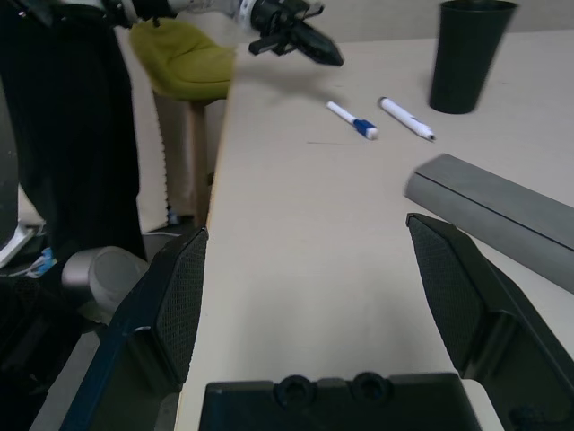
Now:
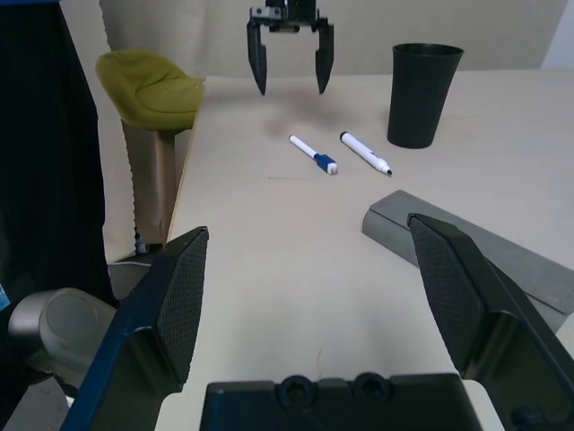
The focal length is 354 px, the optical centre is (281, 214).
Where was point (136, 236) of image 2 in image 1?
[168, 207]
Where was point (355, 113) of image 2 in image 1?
[394, 79]
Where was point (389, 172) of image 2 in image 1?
[432, 138]
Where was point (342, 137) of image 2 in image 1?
[381, 103]
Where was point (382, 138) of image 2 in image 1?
[424, 104]
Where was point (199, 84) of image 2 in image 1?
[231, 52]
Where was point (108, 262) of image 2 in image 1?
[143, 232]
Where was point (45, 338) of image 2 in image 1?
[94, 290]
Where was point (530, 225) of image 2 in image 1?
out of view
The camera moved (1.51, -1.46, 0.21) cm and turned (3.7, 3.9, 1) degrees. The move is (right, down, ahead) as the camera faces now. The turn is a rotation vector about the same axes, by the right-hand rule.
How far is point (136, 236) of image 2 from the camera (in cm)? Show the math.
Match in image 1: (168, 207)
Lens distortion: small
With the camera's turn undone = (168, 207) rotated by (-3.7, -3.9, -1) degrees = (141, 232)
Parallax in x = 141 - 136 = 5 px, too small to triangulate
Estimated depth ≈ 138.8 cm
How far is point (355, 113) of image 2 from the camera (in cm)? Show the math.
Match in image 1: (394, 79)
Lens distortion: small
With the camera's turn undone = (394, 79) rotated by (-3.7, -3.9, -1) degrees = (364, 105)
Parallax in x = 364 - 355 = 9 px, too small to triangulate
Estimated depth ≈ 58.8 cm
